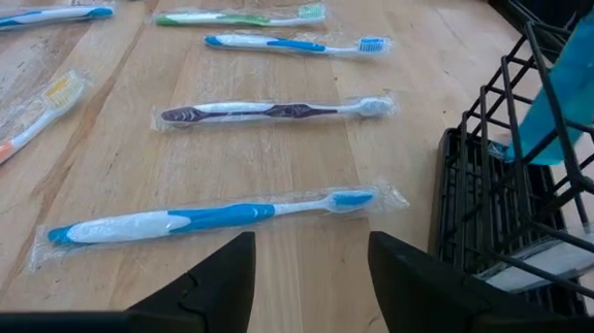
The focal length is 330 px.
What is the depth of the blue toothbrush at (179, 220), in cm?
18.8
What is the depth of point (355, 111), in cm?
27.9
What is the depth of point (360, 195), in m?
0.211
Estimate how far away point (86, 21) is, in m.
0.322
